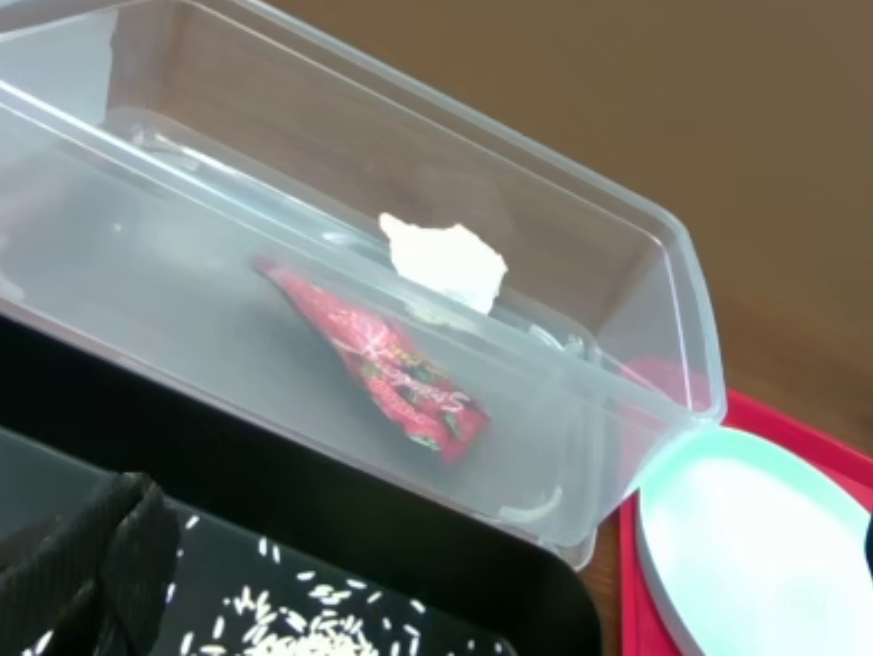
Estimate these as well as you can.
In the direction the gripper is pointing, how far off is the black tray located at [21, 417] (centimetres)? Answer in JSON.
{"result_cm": 12.4}
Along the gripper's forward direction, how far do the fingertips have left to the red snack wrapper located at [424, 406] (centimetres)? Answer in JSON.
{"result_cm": 15.6}
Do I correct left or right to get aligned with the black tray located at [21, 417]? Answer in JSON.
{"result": "left"}
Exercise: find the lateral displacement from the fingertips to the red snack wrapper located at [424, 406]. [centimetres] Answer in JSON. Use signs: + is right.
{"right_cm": -3.8}
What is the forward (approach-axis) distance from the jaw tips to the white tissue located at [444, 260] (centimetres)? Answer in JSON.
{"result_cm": 26.6}
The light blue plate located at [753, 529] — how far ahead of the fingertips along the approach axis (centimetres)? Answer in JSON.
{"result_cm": 20.9}
